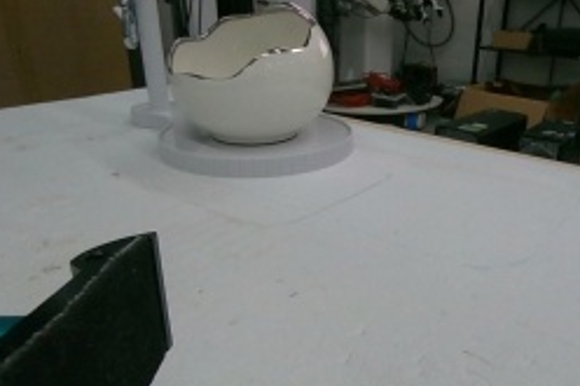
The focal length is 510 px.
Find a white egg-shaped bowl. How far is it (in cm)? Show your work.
Pixel: (249, 73)
Edge pixels: (171, 88), (331, 64)
Size in the image = √((331 - 171)² + (88 - 64)²) = 162 px
Physical size ≈ 12.4 cm
Distance = focal length · physical size / size in the image = 510 · 12.4 / 162 = 39.0 cm
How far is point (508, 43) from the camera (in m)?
2.868
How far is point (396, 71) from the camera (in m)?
3.286
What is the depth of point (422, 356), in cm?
20.3
